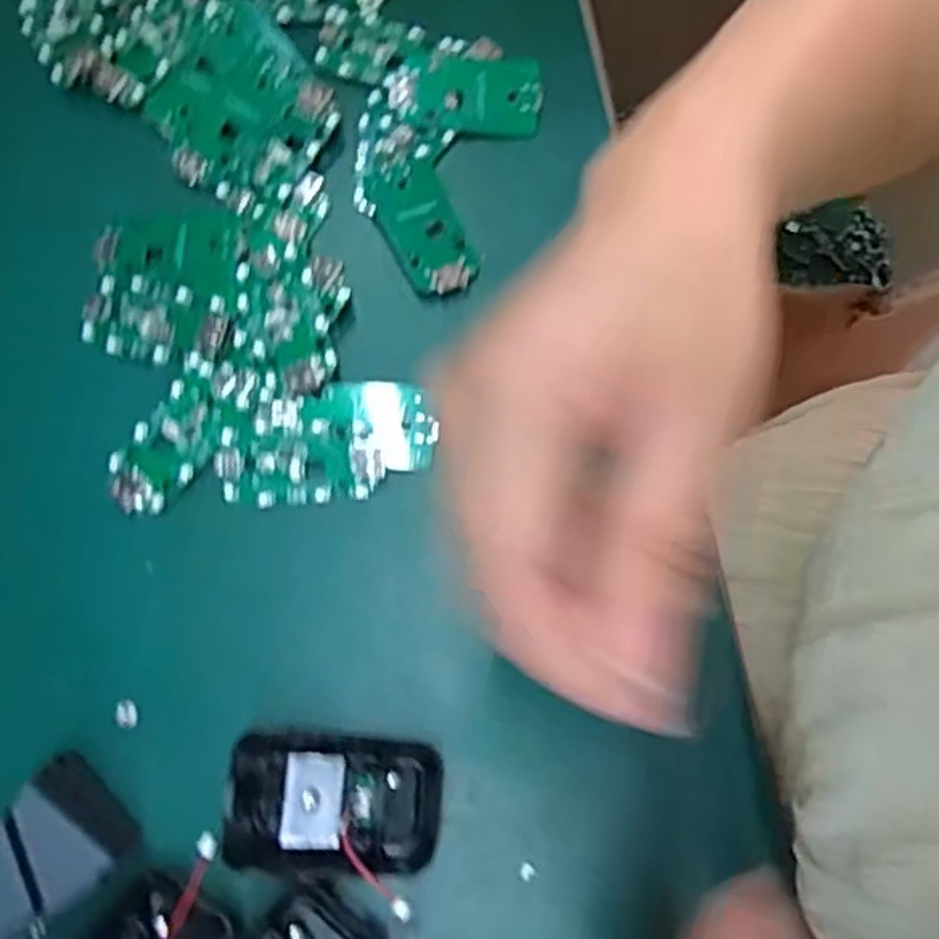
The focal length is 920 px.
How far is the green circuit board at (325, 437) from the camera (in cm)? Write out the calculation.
Edges: (213, 460), (437, 431)
True span ≈ 8.8 cm
Span in pixels = √((437 − 213)² + (460 − 431)²) = 226 px
Depth = focal length × true span ÷ span in pixels = 920 × 8.8 ÷ 226 = 35.8 cm
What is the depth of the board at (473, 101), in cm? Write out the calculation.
Edges: (383, 85), (544, 93)
True span ≈ 7.0 cm
Span in pixels = √((544 − 383)² + (93 − 85)²) = 161 px
Depth = focal length × true span ÷ span in pixels = 920 × 7.0 ÷ 161 = 40.0 cm
